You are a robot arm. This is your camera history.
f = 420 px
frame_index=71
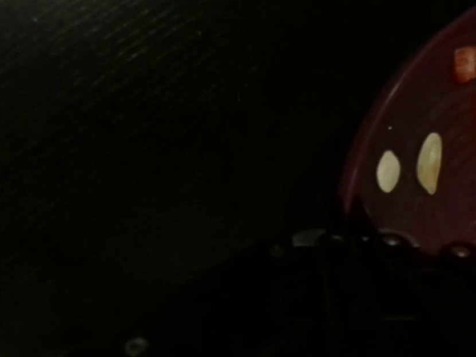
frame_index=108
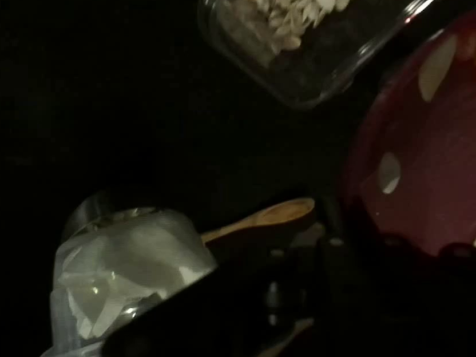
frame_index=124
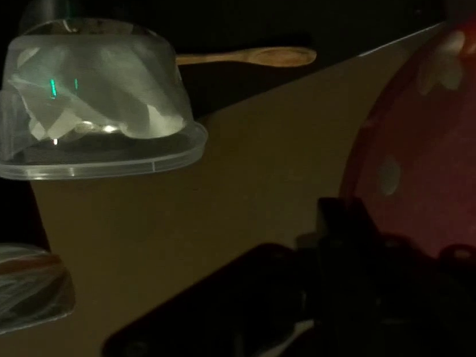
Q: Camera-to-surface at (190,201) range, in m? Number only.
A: 0.693
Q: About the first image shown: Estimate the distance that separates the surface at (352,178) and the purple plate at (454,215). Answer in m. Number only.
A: 0.066
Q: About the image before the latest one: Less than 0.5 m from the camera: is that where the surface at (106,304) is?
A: yes
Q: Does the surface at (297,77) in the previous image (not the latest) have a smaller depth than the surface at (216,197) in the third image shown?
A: yes
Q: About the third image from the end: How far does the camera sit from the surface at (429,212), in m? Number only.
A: 0.192
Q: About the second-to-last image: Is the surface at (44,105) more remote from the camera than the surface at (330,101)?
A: no
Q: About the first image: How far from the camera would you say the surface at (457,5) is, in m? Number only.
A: 0.273
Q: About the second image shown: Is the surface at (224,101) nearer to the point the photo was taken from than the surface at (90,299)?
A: no
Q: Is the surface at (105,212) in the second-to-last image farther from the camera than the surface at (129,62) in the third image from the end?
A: yes
